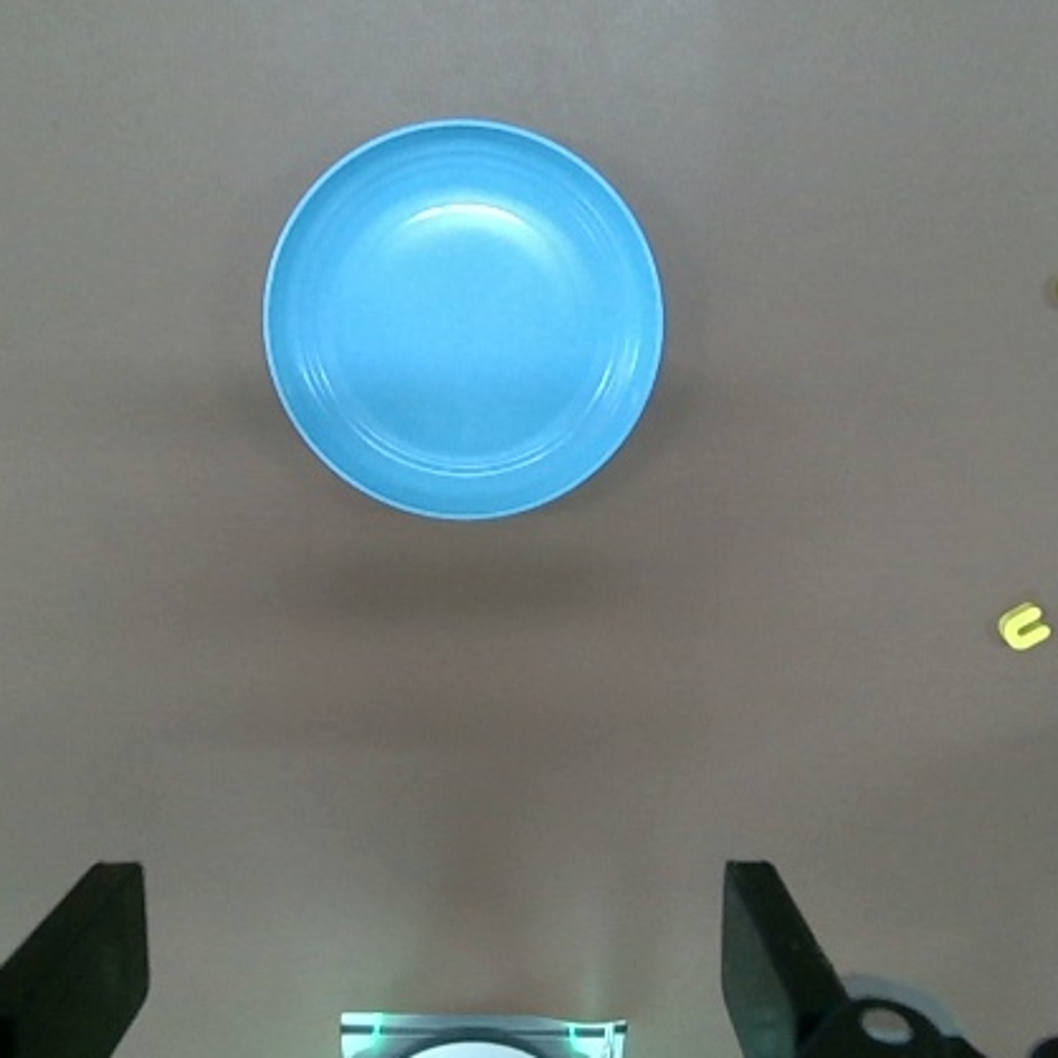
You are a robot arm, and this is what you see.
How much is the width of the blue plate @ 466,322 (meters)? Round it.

0.20 meters

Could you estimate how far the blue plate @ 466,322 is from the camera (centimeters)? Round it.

50 centimeters

